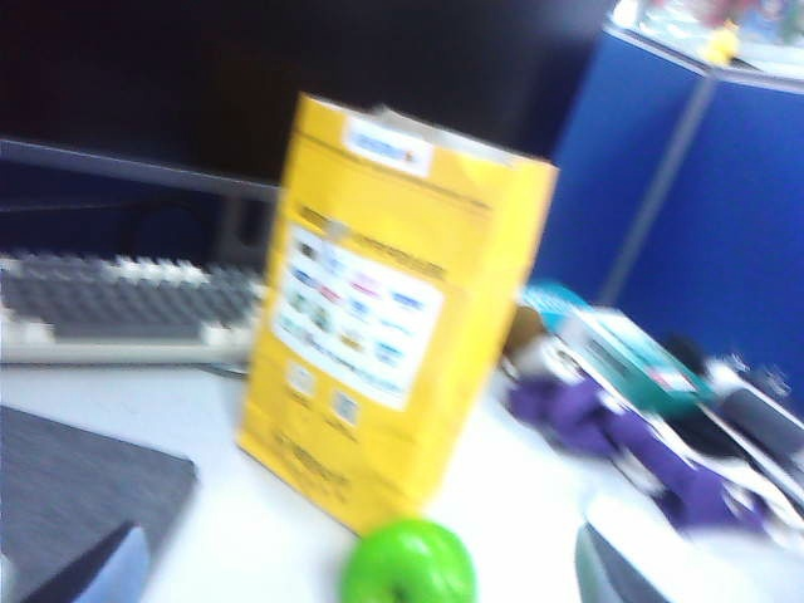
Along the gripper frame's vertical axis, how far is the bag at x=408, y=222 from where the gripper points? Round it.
It's 4 cm down.

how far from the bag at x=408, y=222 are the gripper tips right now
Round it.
Around 25 cm, I'd say.

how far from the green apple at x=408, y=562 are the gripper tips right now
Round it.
Around 24 cm, I'd say.

